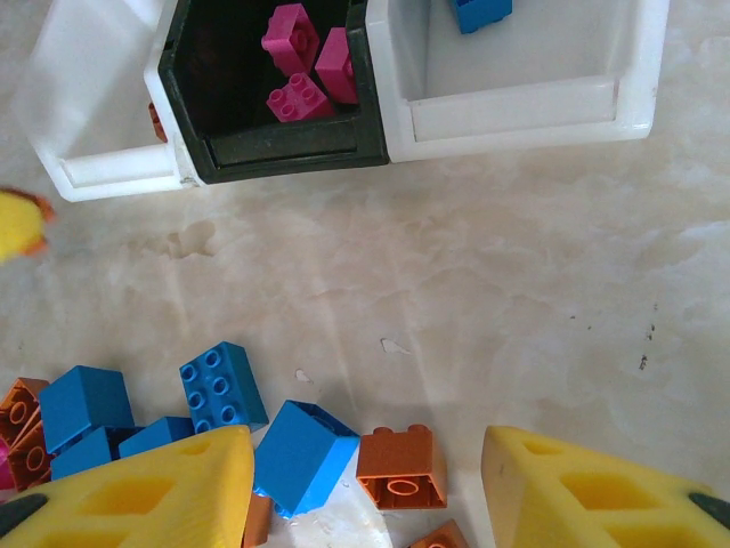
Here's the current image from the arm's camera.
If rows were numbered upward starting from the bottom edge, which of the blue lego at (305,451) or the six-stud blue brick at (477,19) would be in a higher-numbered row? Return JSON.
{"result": "the six-stud blue brick"}

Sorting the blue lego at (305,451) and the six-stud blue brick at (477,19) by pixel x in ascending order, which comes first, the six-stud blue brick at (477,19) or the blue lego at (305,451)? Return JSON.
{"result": "the blue lego"}

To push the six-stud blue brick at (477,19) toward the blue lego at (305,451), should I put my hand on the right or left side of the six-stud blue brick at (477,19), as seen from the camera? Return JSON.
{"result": "right"}

